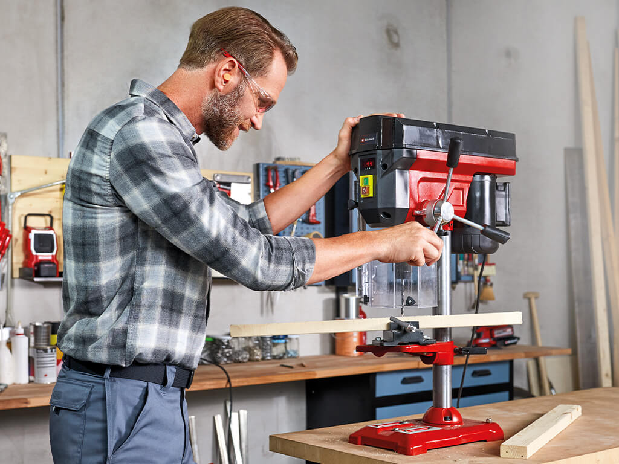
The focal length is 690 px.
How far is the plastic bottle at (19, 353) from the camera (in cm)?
296.7
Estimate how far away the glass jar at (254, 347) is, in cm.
364.5
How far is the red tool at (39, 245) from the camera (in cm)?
310.2
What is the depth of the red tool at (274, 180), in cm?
375.2
